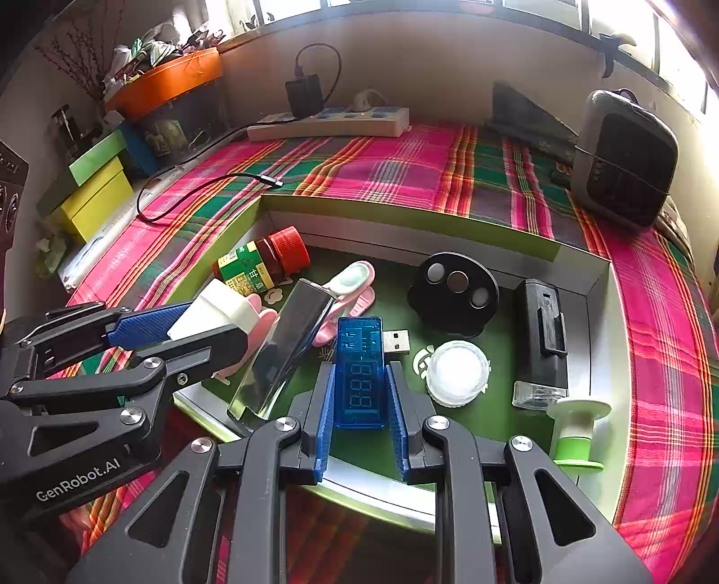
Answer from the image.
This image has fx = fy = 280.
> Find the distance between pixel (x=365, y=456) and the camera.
approximately 0.108 m
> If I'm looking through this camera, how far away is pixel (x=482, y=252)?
approximately 0.148 m
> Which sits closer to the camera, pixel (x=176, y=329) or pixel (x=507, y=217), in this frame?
pixel (x=176, y=329)
